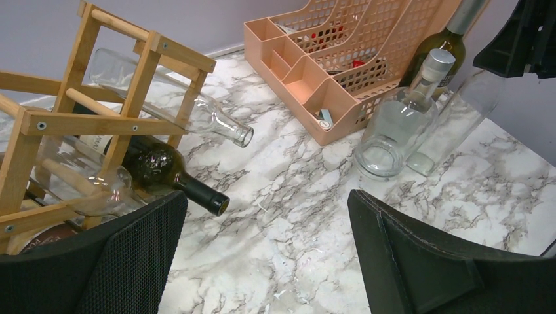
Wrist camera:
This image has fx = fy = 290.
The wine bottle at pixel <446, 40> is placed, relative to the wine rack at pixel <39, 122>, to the right in this shot.
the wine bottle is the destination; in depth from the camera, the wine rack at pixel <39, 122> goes farther
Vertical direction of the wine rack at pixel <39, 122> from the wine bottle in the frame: down
